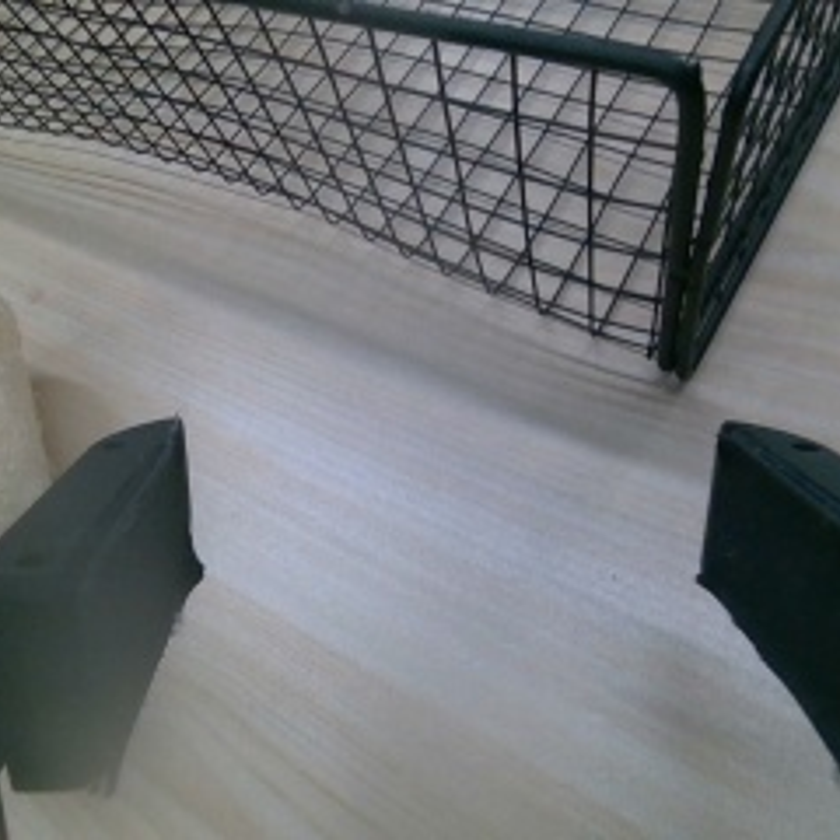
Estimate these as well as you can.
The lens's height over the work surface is 14.7cm.
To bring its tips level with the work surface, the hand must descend 4.7cm.
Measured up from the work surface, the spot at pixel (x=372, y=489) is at 0.0cm.
